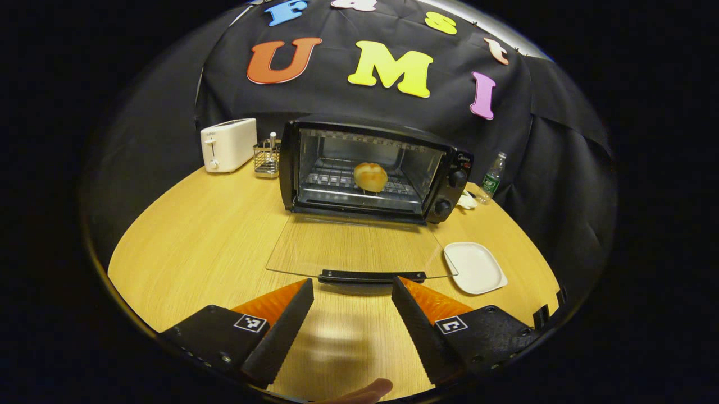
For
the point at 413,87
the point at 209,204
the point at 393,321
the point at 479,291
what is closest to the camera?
the point at 393,321

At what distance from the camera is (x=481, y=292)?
0.206 meters

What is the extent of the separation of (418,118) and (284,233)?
646 millimetres

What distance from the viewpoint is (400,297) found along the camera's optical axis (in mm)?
119

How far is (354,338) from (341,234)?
0.621 feet

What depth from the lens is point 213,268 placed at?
178 millimetres

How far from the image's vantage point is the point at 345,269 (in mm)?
236

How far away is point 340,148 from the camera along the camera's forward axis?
17.96 inches

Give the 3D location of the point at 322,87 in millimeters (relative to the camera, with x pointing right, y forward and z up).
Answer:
(-129, 508, 485)

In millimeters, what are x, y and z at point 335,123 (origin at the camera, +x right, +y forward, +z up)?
(-32, 230, 132)

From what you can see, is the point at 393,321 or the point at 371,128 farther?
the point at 371,128

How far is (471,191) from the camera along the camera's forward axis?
1.885 feet

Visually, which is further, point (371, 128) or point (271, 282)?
point (371, 128)

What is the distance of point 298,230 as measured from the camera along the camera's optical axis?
28.5cm

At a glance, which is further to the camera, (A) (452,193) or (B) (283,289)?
(A) (452,193)

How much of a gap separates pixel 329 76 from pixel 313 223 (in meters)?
0.599

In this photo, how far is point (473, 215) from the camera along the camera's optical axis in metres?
0.429

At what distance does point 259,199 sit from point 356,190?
0.678ft

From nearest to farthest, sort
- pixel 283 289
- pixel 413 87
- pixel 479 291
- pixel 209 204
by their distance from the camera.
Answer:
1. pixel 283 289
2. pixel 479 291
3. pixel 209 204
4. pixel 413 87

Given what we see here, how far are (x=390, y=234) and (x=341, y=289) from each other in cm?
14.9

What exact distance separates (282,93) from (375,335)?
78.3 centimetres

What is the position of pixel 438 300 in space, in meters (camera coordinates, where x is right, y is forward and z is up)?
(0.055, 0.097, -0.073)

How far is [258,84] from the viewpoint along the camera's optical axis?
0.453 metres
